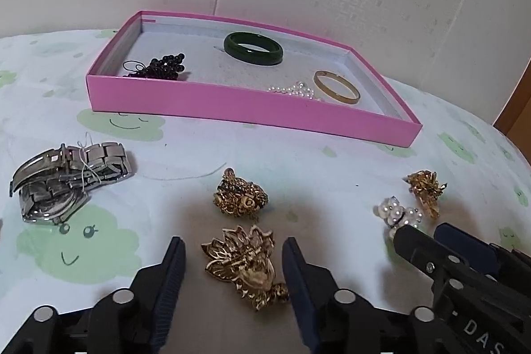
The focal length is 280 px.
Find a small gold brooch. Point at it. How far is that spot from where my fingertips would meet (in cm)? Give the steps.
Where the fingertips would meet: pixel (232, 249), depth: about 13.1 cm
Small gold brooch: pixel (240, 198), depth: about 15.0 cm
Ahead = object depth - fingertip depth = 15.0 - 13.1 = 1.9 cm
Right of the fingertips: about 0.4 cm
Down from the fingertips: about -2.4 cm
Total distance = sqrt(ahead^2 + right^2 + down^2) = sqrt(1.9^2 + 0.4^2 + (-2.4)^2) = 3.1 cm
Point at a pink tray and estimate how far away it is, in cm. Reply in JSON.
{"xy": [223, 87], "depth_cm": 18.0}
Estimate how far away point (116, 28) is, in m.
0.313
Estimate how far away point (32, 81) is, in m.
0.199
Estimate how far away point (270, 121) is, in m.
0.206
